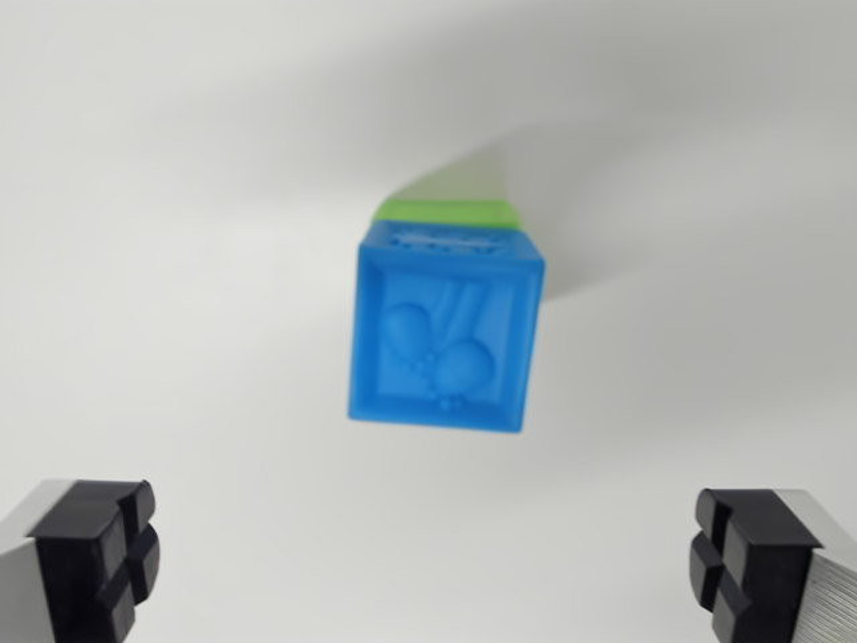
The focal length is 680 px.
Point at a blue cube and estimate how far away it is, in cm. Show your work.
Location: (447, 294)
Endpoints: (354, 317), (533, 332)
Span in pixels = √((533 - 354)² + (332 - 317)²) = 180 px
Real span ≈ 5.2 cm
Depth = focal length × real span / span in pixels = 680 × 5.2 / 180 = 19.6 cm
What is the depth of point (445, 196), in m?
0.293
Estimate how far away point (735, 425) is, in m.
0.322
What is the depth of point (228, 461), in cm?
33.1
